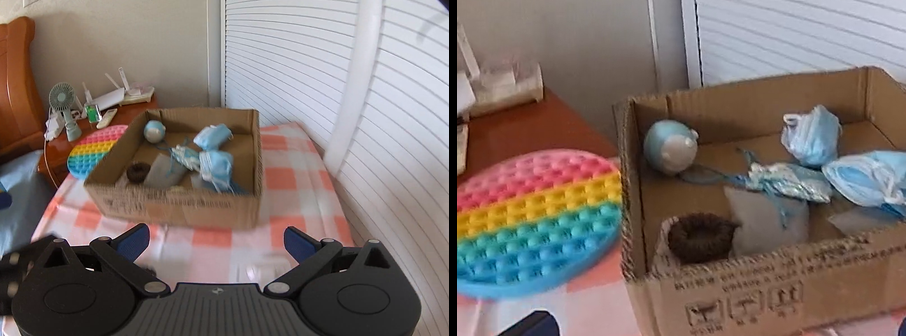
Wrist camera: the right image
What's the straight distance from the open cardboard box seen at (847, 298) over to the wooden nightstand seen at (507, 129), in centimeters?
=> around 59.2 centimeters
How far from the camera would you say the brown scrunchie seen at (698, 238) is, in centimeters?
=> around 38.0 centimeters
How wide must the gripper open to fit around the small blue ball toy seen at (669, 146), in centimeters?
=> around 4.7 centimeters
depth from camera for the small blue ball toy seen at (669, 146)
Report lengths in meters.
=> around 0.442 meters
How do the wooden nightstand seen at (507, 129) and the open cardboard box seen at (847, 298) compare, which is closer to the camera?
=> the open cardboard box
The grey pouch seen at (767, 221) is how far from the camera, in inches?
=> around 14.7 inches
